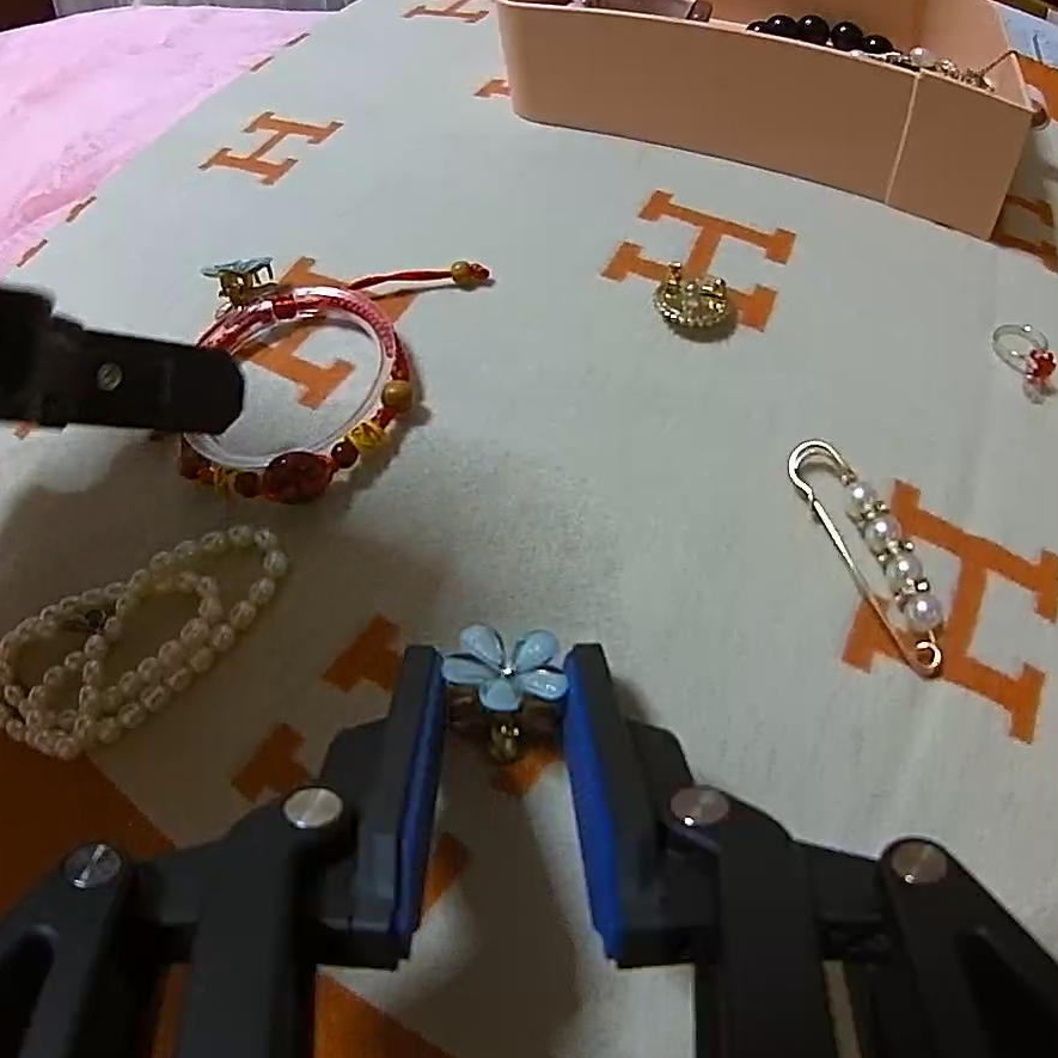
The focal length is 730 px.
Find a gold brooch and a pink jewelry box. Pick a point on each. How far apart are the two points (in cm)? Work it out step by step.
Gold brooch: at (697, 306), depth ≈ 17.4 cm
Pink jewelry box: at (751, 85), depth ≈ 18.8 cm
Gap across the image ≈ 8.0 cm
Depth gap = 18.8 - 17.4 = 1.4 cm
Total distance = √(gap across the image² + depth gap²) = √(8.0² + 1.4²) = 8.1 cm
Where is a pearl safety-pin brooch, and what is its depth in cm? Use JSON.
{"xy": [882, 551], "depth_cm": 13.2}
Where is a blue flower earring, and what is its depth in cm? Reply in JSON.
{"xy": [502, 671], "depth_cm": 12.3}
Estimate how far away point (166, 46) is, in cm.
69.9
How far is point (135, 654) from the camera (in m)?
0.141
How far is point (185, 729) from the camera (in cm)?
13.1
